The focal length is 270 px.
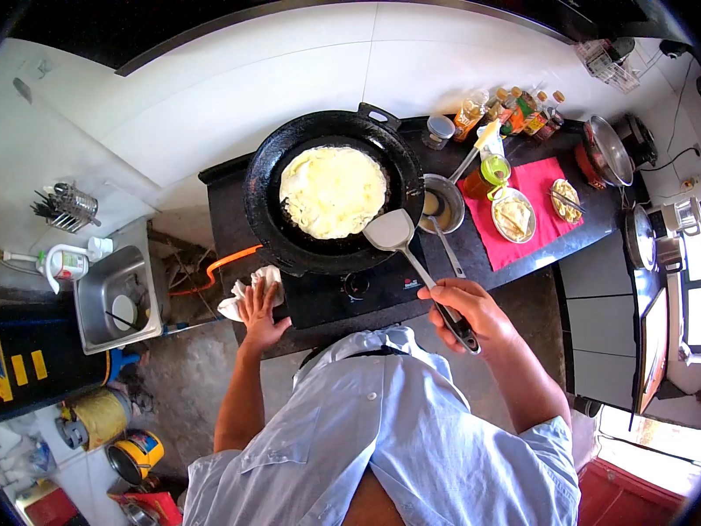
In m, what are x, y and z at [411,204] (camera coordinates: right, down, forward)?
(0.124, -0.119, 0.531)

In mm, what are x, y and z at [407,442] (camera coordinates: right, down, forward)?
(58, 176, 218)

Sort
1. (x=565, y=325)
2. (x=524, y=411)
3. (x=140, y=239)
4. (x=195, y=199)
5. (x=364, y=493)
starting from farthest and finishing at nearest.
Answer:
(x=565, y=325)
(x=195, y=199)
(x=140, y=239)
(x=524, y=411)
(x=364, y=493)

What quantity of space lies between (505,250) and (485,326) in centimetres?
52.1

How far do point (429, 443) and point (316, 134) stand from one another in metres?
0.603

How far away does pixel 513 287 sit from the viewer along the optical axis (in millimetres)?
1536

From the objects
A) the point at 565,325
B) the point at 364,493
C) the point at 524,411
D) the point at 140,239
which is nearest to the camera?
the point at 364,493

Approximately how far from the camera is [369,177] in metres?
0.565

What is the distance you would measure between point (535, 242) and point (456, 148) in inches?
15.81

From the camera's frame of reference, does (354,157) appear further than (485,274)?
No

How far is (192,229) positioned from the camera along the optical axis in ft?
3.088

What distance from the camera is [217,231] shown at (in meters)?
0.679

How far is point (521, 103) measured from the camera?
22.93 inches

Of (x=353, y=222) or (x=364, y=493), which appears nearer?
(x=364, y=493)

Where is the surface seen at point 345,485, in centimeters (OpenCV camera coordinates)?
(-0.3, 18.7, 17.0)

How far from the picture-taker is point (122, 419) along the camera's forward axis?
0.956 m

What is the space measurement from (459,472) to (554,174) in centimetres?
103.6

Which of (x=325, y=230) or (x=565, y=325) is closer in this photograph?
(x=325, y=230)

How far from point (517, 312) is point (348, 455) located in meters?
1.725

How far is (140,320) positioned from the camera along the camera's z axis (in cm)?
78.6

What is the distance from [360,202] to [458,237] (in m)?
0.331

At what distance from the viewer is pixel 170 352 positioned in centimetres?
129.7

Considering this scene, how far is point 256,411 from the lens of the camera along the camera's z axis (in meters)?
0.444
